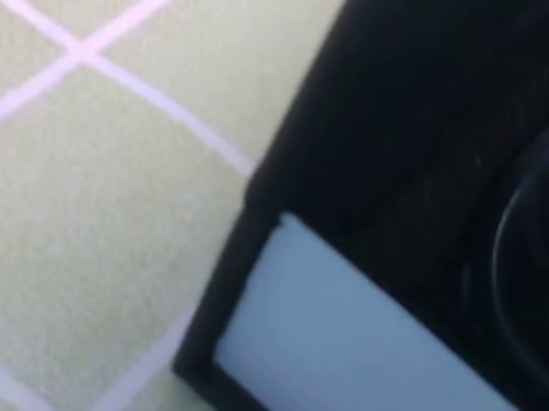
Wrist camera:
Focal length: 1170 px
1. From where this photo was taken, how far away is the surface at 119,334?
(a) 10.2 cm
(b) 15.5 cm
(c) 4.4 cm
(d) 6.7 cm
b
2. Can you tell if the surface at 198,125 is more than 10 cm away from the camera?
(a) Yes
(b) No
a
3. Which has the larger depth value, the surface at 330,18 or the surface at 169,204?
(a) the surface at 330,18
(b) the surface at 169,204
a
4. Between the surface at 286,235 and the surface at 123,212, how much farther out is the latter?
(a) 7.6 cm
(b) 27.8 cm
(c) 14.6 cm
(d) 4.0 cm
d
